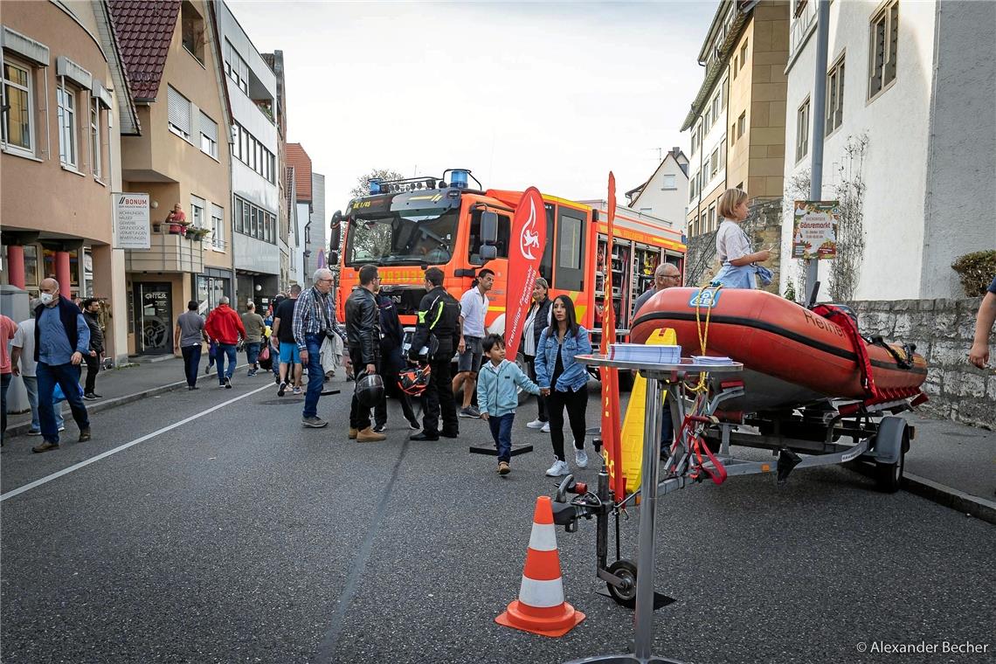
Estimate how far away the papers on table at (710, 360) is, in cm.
304.5
